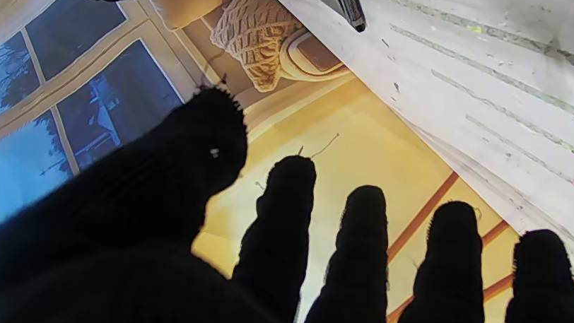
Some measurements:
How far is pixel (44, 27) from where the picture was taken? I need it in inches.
approx. 34.4 inches
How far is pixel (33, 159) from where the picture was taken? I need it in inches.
approx. 29.3 inches
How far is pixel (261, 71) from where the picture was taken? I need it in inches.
approx. 26.5 inches
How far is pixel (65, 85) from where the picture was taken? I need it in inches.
approx. 31.2 inches
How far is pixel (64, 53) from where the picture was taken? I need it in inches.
approx. 32.6 inches
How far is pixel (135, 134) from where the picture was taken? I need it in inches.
approx. 27.5 inches
